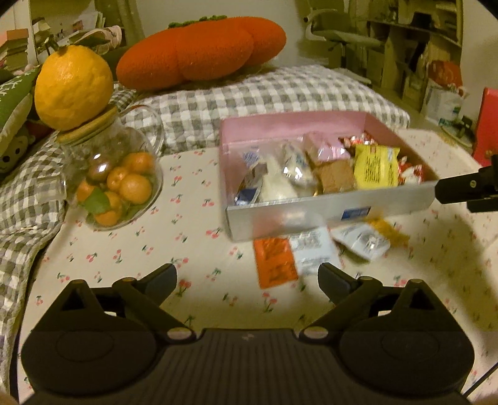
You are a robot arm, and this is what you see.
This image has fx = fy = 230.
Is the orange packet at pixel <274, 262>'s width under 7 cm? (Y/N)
Y
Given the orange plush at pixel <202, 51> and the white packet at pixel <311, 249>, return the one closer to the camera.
the white packet
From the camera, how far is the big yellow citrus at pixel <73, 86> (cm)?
14.6 cm
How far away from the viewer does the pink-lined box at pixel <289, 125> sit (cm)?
34.2 cm
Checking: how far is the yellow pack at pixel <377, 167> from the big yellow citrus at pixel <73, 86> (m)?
0.323 m
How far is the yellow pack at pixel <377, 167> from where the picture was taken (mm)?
225 mm
